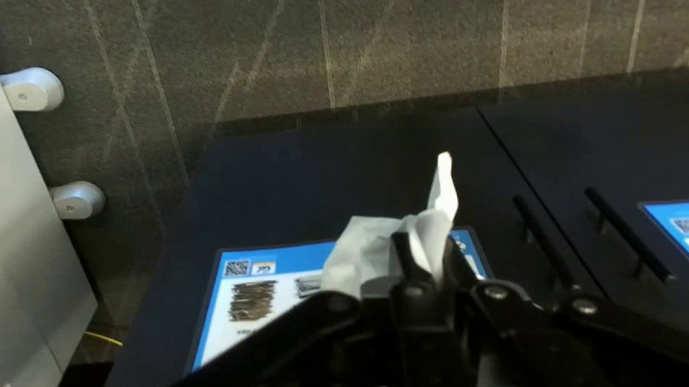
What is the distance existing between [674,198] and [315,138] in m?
0.49

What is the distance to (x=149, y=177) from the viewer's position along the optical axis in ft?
3.42

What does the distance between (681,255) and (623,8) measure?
0.52 metres

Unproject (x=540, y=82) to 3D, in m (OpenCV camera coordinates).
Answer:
(0.339, -0.193, 0.940)

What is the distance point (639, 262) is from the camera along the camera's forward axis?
1.691 ft

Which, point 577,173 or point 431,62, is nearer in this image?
point 577,173

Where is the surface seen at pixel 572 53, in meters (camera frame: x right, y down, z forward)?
(0.385, -0.237, 0.916)

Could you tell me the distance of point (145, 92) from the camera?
0.95 meters

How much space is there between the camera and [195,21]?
34.67 inches

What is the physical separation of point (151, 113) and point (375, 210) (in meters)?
0.53

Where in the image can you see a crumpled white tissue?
(361, 250)

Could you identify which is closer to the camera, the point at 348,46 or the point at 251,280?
the point at 251,280

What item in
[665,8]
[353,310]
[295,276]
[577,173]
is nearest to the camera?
[353,310]

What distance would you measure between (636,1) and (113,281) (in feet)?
3.80

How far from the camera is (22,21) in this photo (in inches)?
34.47

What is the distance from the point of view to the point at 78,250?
113.5 cm

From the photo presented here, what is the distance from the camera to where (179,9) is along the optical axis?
34.27 inches

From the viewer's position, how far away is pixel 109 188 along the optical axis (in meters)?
1.05
